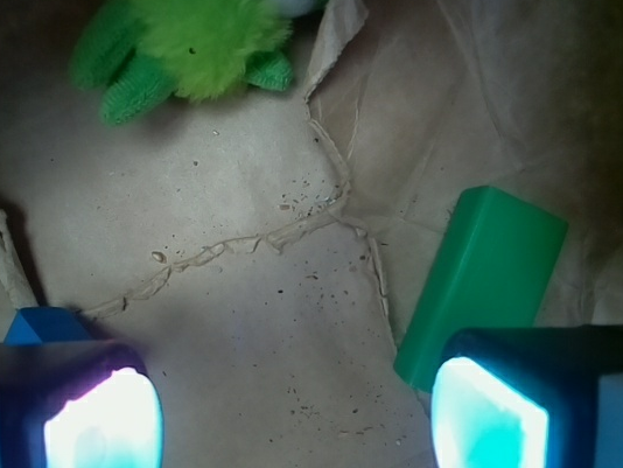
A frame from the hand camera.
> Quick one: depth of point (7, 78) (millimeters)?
125 millimeters.
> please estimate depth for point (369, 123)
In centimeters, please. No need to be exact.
15 centimeters.
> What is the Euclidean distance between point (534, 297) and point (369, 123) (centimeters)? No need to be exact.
9 centimeters.
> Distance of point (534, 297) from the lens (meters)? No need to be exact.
0.14 meters.
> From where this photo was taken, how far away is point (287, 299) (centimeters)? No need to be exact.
15 centimeters.
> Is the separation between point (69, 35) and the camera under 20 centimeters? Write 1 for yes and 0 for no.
1
